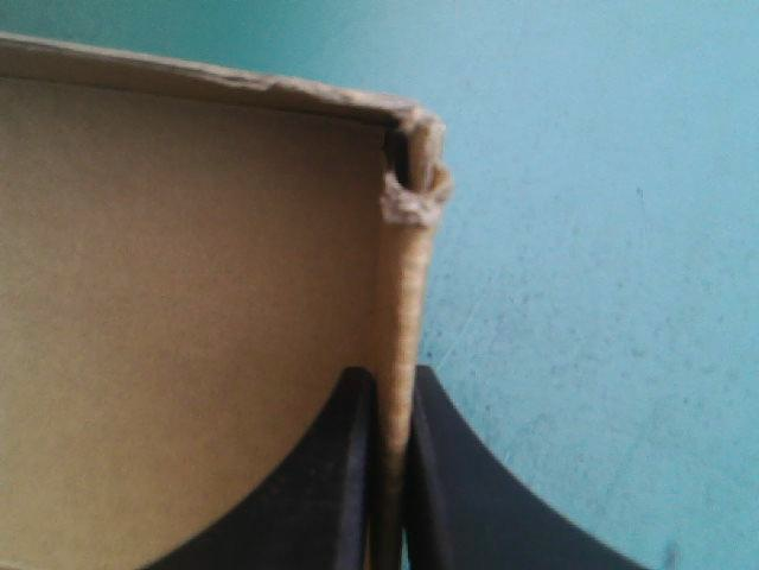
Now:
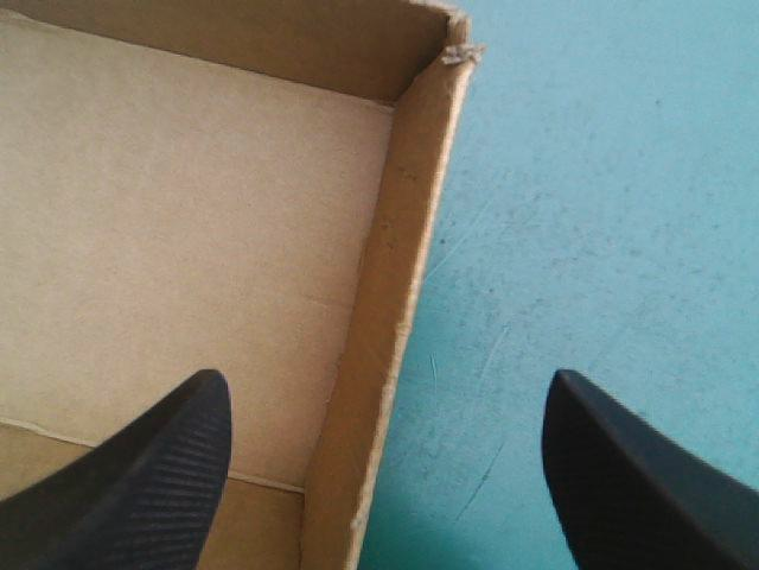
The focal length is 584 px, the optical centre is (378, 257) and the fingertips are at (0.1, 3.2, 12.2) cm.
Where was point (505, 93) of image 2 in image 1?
[481, 192]
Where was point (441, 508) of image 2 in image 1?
out of view
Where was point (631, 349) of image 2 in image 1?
[650, 467]
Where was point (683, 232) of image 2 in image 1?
[686, 327]
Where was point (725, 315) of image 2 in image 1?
[746, 418]
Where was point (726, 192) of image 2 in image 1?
[724, 281]
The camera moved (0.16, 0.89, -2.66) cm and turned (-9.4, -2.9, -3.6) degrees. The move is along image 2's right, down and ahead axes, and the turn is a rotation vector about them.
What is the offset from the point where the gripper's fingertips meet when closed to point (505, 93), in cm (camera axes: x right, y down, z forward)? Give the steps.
Match in image 1: (481, 192)
Lens distortion: small
Without the rotation = (481, 192) rotated by (9.4, 2.9, 3.6) degrees = (523, 99)
Shift in x = 523 − 505 = 18 px
Pixels from centre = 523 − 378 = 145 px
Depth = (focal length × move right − pixels from centre × move ahead) ÷ shift = (584 × 0.16 − 145 × (-2.66)) ÷ 18 = (93.44 − (-385.7)) ÷ 18 = 479.14 ÷ 18 = 26.6 cm
Right of the camera = (x − centre x) × depth ÷ focal length = (505 − 378) × 26.6 ÷ 584 = 5.8 cm
Down from the camera = (y − centre y) × depth ÷ focal length = (93 − 257) × 26.6 ÷ 584 = -7.5 cm
From the fingertips = (right, down, depth) − fingertips = (5.8, -7.5, 26.6) − (0.1, 3.2, 12.2) = (5.7, -10.7, 14.4) cm
Would closing now pinch that exact spot? no
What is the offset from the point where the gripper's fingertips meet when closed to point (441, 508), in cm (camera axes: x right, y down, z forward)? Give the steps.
Match in image 1: out of view, so can't triangulate
Depth ≈ 26.2 cm
Right of the camera = (x − centre x) × depth ÷ focal length = (441 − 378) × 26.2 ÷ 584 = 2.8 cm
Down from the camera = (y − centre y) × depth ÷ focal length = (508 − 257) × 26.2 ÷ 584 = 11.3 cm
From the fingertips = (right, down, depth) − fingertips = (2.8, 11.3, 26.2) − (0.1, 3.2, 12.2) = (2.7, 8.1, 14.0) cm
Would closing now pinch that exact spot? no
